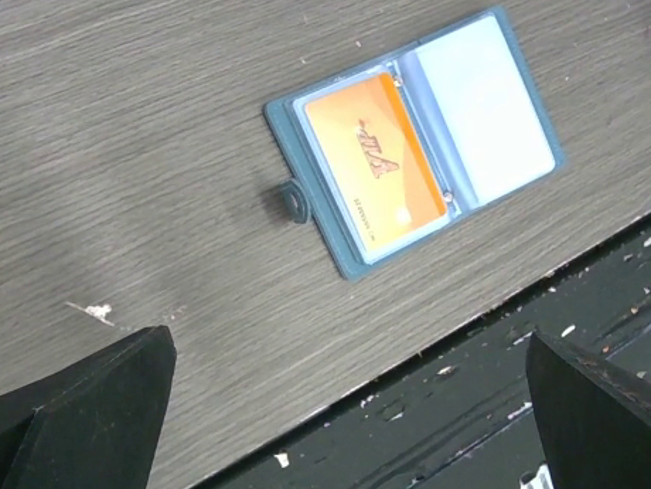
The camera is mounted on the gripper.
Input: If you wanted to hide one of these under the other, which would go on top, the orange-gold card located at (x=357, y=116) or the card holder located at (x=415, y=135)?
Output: The card holder.
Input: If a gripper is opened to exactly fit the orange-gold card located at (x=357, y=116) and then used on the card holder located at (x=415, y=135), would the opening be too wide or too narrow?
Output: Too narrow.
